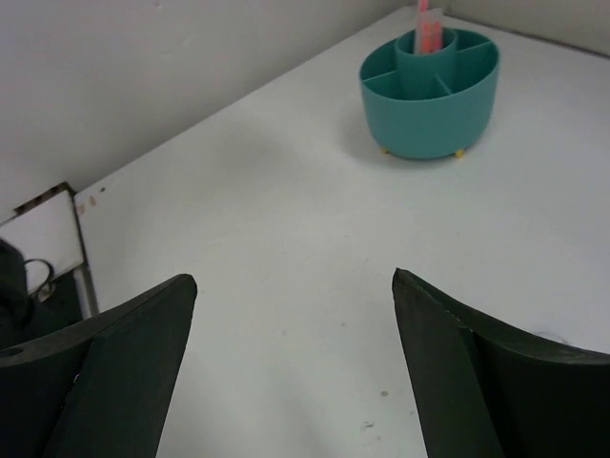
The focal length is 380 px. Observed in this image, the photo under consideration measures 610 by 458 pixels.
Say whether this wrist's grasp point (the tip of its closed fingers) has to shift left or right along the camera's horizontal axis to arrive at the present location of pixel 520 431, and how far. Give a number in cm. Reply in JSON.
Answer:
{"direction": "right", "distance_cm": 4.1}

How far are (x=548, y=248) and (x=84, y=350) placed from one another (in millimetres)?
375

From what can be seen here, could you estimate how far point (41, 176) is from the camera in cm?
60.4

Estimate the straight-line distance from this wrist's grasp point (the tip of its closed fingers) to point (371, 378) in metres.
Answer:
0.20

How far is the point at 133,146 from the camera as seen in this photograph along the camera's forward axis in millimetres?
646

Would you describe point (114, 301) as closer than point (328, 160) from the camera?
Yes

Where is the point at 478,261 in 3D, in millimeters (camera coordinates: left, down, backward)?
(-161, 28, -350)

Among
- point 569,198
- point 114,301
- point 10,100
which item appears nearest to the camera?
point 569,198

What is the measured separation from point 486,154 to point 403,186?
4.06 inches

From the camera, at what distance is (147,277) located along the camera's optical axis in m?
0.45

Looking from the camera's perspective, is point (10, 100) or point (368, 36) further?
point (368, 36)

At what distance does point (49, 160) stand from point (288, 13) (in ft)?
1.53

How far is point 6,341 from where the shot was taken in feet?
1.10

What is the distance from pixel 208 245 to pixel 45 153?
35.0 cm

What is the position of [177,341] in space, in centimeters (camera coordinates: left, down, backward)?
(4.4, 3.7, -12.8)

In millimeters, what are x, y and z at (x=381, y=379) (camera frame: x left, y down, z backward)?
(-61, 121, -308)

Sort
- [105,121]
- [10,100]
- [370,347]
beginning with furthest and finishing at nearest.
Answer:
[105,121]
[10,100]
[370,347]

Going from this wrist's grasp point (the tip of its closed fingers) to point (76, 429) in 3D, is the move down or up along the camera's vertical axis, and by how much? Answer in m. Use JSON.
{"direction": "down", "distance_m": 0.020}

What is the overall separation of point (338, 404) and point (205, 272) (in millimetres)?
211

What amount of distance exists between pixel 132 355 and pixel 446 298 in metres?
0.09

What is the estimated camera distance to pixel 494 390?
7.0 cm

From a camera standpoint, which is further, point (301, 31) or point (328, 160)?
point (301, 31)

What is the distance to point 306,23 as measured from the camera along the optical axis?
2.210 feet

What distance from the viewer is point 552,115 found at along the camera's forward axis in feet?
1.45

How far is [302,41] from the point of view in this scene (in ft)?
2.26

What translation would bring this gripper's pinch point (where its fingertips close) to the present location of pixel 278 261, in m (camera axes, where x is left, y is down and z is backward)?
(0.025, 0.014, -0.263)

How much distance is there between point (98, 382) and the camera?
81 millimetres
